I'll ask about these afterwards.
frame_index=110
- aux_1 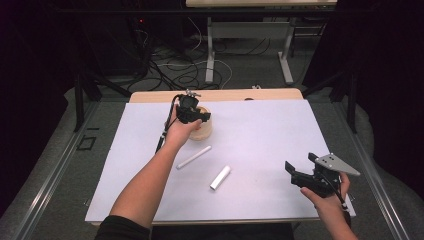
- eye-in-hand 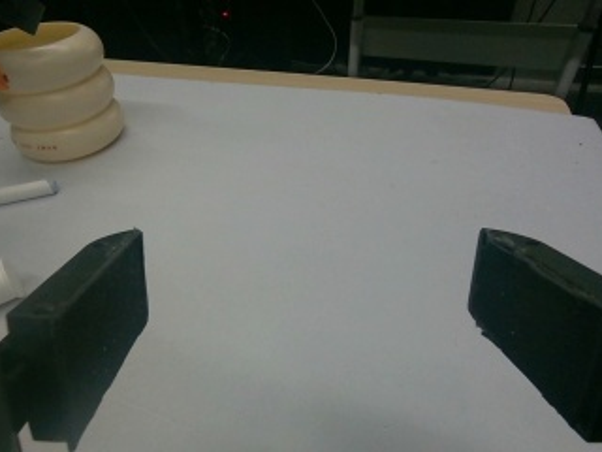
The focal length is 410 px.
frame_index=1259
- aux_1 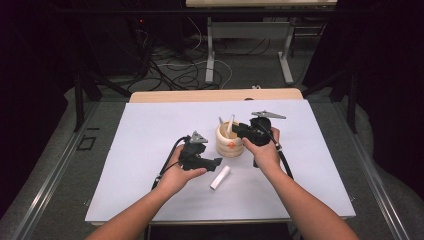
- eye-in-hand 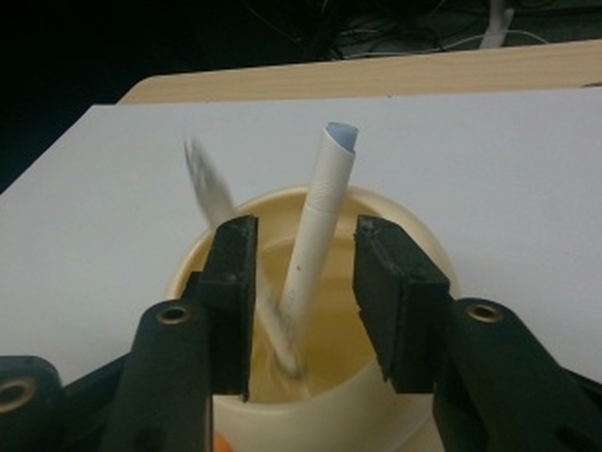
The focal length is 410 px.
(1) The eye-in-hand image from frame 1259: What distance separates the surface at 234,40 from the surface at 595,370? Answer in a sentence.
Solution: They're about 1459 millimeters apart.
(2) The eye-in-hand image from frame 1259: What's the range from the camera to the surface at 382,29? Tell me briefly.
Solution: 1654 millimeters, roughly.
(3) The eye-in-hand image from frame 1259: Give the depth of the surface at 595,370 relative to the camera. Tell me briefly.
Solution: Roughly 178 millimeters.
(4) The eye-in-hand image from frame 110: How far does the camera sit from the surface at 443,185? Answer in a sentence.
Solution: It's 322 millimeters away.
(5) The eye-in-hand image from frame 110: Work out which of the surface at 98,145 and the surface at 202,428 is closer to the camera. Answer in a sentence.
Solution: The surface at 202,428 is nearer.
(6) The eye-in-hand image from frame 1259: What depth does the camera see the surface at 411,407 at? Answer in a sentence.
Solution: That's 91 millimeters.
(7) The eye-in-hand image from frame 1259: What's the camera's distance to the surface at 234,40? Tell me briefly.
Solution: Estimated at 1405 millimeters.
